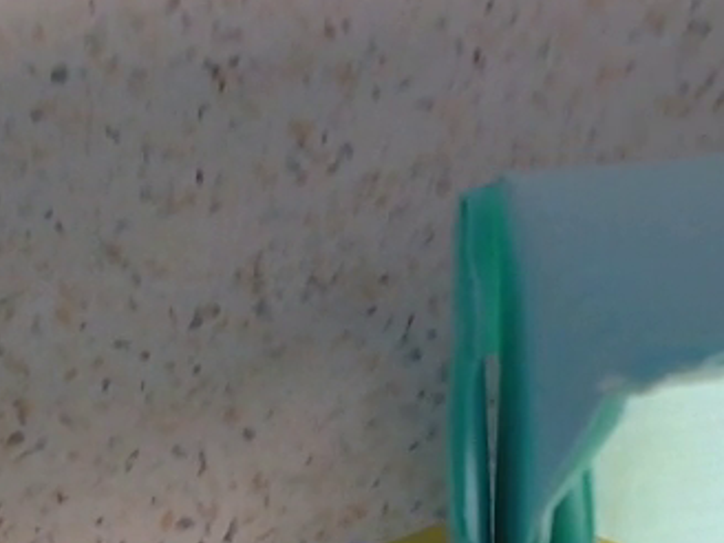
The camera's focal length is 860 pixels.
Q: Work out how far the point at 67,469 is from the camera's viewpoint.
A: 16.3 cm
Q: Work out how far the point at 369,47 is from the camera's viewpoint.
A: 16.5 cm
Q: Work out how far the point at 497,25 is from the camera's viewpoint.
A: 16.4 cm
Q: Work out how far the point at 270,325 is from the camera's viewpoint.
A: 16.3 cm
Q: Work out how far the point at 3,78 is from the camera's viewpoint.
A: 16.7 cm
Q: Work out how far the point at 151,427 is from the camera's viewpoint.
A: 16.2 cm
